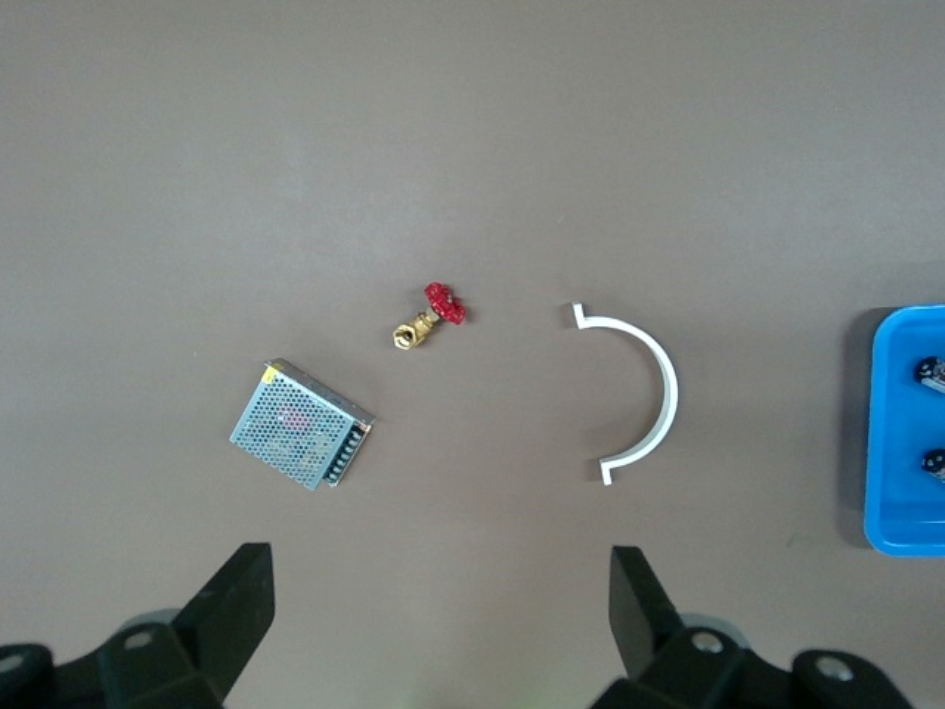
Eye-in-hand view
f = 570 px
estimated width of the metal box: 129 millimetres
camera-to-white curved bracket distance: 595 millimetres
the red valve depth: 598 millimetres
